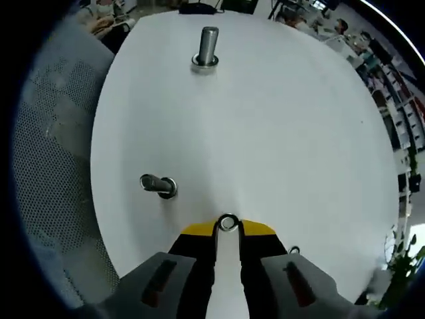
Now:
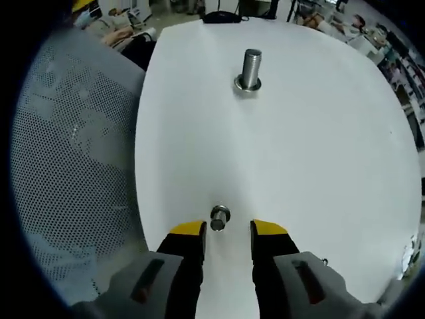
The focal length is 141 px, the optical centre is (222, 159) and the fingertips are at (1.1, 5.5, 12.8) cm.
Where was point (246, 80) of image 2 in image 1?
[203, 56]
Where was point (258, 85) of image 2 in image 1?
[215, 61]
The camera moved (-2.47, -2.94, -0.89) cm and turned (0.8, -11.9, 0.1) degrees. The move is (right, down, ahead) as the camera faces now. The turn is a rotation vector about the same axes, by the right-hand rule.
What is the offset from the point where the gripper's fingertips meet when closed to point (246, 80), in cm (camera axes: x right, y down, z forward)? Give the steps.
Match in image 1: (203, 56)
Lens distortion: too large to triangulate
Estimated depth ≈ 15.6 cm
Right of the camera ≈ 3.1 cm
Down from the camera ≈ -10.0 cm
From the fingertips = (right, down, depth) − fingertips = (3.1, -10.0, 15.6) − (1.1, 5.5, 12.8) = (2.0, -15.5, 2.8) cm
If I closed now, would that point be between the fingertips? no
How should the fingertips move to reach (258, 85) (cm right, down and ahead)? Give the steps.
Match in image 1: (215, 61)
Lens distortion: too large to triangulate
Estimated depth ≈ 16.5 cm
Right of the camera ≈ 4.9 cm
Down from the camera ≈ -9.9 cm
From the fingertips = (right, down, depth) − fingertips = (4.9, -9.9, 16.5) − (1.1, 5.5, 12.8) = (3.8, -15.4, 3.7) cm
If I closed now, would that point be between the fingertips? no
